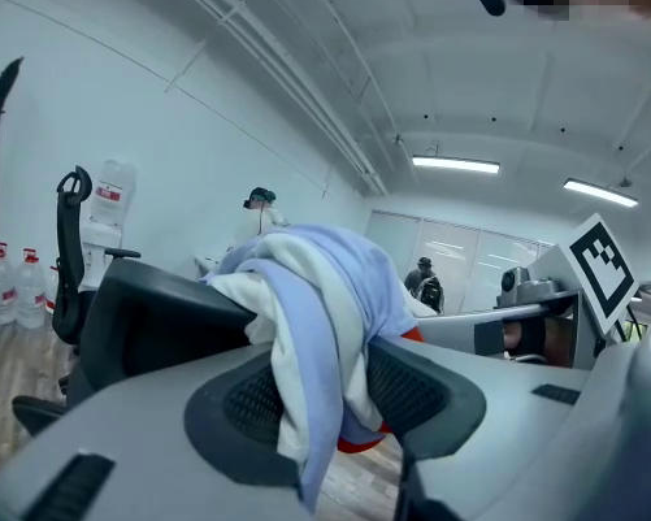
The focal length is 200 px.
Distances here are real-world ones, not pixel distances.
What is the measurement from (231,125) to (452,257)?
365.1 centimetres

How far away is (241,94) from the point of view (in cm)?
148.9

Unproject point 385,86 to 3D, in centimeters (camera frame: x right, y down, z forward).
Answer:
(82.8, -241.1, 205.6)

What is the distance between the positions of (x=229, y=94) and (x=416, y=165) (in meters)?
3.429

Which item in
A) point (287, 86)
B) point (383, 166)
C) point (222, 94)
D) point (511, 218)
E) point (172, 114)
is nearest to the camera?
point (172, 114)

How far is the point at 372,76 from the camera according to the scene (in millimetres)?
1341

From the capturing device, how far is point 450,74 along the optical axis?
59.46 inches

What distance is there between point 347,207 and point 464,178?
228.4cm

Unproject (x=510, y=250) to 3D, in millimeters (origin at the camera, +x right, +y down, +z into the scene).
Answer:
(3024, -105, 2497)

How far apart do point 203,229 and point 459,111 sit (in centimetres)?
357.4

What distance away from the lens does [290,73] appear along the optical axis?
4.480ft

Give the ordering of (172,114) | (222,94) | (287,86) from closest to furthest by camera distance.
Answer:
(172,114), (222,94), (287,86)

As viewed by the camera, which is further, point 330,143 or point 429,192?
point 429,192

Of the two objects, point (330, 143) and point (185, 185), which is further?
point (330, 143)

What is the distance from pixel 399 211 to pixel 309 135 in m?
2.165

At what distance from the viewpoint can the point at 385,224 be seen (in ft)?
12.109

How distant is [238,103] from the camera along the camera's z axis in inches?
59.63

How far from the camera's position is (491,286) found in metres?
2.621

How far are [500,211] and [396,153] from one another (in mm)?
2189

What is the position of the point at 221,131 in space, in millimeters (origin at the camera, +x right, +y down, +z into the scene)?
(-1001, -1201, 1512)

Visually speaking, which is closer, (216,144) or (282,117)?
(216,144)

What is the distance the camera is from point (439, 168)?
3.175 meters

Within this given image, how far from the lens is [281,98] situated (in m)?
1.853
